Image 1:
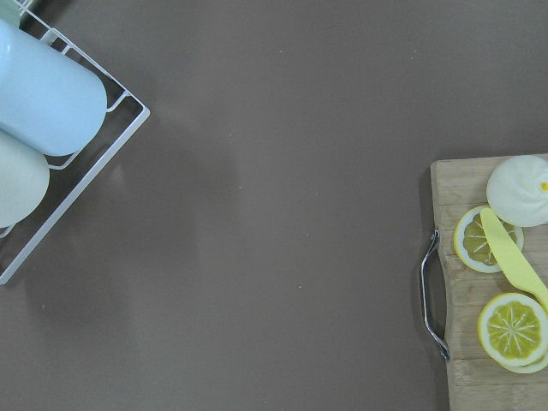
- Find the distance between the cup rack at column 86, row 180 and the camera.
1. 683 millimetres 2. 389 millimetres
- 2.
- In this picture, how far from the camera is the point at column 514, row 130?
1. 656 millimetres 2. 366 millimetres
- 2.
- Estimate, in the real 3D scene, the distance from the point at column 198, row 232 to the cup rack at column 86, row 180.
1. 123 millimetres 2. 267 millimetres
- 1.
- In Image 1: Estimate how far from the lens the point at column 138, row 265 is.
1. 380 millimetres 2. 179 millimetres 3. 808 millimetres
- 1.
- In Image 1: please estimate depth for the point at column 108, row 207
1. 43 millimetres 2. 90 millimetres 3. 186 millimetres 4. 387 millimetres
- 4.
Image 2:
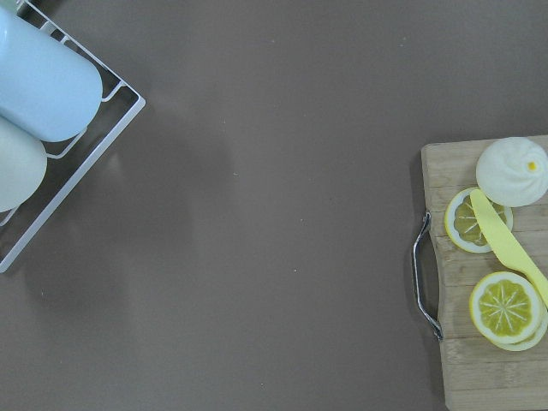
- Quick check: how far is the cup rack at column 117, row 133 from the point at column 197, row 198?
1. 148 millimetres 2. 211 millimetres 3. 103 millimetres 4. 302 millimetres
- 3.
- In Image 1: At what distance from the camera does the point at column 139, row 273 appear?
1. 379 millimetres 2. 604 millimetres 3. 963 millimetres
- 1.
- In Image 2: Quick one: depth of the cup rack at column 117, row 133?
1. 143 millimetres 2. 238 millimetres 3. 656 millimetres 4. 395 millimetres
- 4.
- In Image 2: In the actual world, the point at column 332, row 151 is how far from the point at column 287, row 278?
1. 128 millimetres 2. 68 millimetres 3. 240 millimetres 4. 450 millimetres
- 1.
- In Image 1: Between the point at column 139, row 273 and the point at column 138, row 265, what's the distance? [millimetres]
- 7 millimetres
